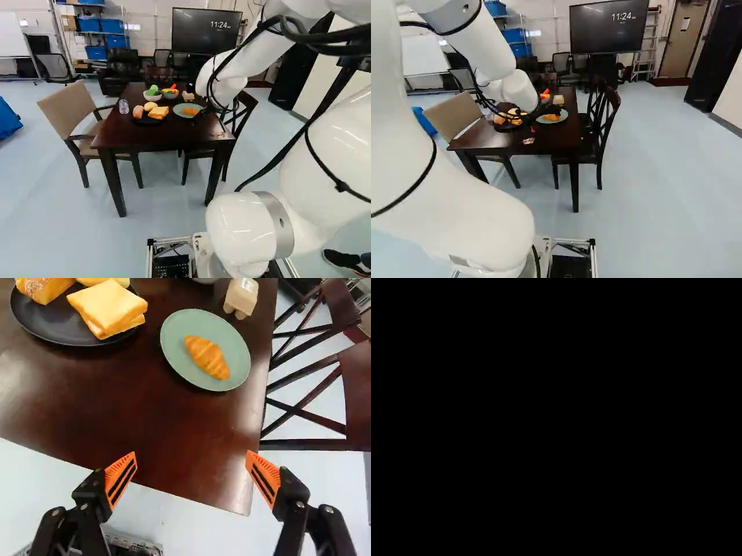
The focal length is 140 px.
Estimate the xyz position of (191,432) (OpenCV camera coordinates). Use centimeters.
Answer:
(0.2, 2.1, 30.0)

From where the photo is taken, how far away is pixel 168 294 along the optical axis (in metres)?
0.395

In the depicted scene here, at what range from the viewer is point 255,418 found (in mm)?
364

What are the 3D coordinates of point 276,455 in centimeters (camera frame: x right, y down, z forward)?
(79.4, 30.5, 128.5)

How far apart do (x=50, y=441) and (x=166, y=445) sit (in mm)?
189

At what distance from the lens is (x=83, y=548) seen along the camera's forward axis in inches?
3.11

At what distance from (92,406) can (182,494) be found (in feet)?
0.772

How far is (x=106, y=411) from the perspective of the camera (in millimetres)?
260

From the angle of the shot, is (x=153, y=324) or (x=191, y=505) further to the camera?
(x=191, y=505)

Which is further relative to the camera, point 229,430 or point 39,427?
point 229,430

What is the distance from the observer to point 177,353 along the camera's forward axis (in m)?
0.337

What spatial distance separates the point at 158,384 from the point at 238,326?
355 mm

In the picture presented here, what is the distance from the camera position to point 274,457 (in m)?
1.273

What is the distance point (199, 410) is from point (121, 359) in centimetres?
20.2

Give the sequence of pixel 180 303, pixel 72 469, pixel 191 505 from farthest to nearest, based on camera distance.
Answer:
pixel 191 505
pixel 72 469
pixel 180 303

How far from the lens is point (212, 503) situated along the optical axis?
10.71 inches

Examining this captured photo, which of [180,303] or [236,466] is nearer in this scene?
[236,466]

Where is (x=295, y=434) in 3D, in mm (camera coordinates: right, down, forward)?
(1101, 118, 1442)

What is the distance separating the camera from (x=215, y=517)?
3.189 feet

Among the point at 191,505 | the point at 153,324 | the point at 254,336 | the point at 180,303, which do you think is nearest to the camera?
the point at 153,324

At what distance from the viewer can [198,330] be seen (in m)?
0.378

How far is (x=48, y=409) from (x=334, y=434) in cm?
242.7

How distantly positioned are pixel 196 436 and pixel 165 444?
69 mm
